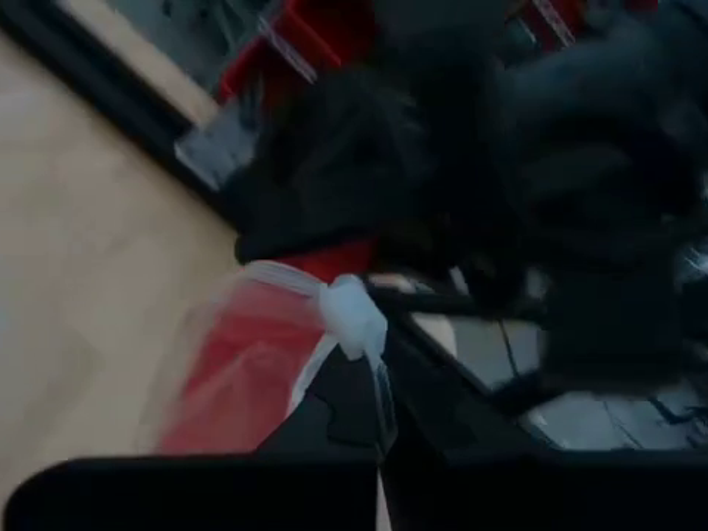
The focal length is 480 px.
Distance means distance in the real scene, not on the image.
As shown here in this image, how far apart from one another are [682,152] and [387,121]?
87mm

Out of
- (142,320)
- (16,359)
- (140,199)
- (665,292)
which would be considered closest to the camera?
(665,292)

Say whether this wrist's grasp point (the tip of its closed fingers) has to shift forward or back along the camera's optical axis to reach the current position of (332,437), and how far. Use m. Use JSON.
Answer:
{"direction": "back", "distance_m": 0.049}

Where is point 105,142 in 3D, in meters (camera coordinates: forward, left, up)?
(0.383, 0.205, 0.102)

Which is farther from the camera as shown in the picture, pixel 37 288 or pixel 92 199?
pixel 92 199

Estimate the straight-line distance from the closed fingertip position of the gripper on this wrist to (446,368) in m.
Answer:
0.492

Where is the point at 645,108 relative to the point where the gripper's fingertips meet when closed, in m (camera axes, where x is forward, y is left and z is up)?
(0.037, -0.083, 0.067)

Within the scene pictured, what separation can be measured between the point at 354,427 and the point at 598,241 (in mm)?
121

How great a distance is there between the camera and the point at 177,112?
1.498 feet

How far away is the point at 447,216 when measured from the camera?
0.148m

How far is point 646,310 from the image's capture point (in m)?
0.145

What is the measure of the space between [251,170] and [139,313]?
20.5 cm

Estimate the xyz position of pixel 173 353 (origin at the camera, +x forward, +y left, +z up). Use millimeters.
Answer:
(313, 121, -59)

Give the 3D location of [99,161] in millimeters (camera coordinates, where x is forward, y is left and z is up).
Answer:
(366, 201, 82)

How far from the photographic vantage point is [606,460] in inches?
1.42

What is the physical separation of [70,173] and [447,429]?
360 millimetres

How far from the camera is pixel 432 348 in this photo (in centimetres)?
57.6

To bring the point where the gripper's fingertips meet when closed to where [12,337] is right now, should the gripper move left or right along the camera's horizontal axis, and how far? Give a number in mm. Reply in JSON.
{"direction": "left", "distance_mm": 185}

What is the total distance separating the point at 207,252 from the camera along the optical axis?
39.8 centimetres

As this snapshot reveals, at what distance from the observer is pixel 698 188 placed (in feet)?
0.489

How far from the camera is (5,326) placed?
24.1 centimetres

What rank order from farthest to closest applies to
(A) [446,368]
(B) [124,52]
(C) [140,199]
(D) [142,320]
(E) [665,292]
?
(A) [446,368] > (B) [124,52] > (C) [140,199] > (D) [142,320] > (E) [665,292]

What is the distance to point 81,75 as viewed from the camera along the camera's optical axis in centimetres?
38.9

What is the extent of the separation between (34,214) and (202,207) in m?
0.154

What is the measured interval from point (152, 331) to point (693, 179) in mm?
295

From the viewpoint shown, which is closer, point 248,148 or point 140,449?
point 140,449

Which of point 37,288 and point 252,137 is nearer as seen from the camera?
point 37,288
